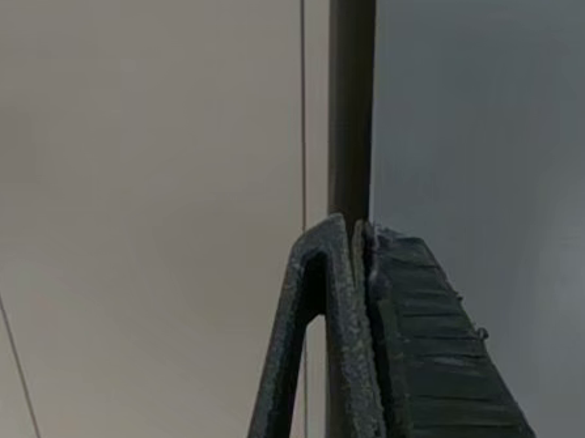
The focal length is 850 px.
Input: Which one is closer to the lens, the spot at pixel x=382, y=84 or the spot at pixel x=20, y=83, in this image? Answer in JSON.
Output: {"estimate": "spot at pixel x=382, y=84"}
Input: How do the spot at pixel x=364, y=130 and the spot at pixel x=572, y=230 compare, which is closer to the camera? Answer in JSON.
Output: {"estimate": "spot at pixel x=572, y=230"}
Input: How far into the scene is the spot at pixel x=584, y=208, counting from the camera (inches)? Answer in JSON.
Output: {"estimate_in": 20.1}
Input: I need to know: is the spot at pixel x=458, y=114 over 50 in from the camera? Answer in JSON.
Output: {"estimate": false}
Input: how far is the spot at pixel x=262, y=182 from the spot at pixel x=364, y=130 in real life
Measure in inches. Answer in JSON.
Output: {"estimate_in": 3.5}
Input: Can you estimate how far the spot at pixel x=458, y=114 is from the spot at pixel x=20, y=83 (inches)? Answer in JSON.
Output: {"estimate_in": 14.3}
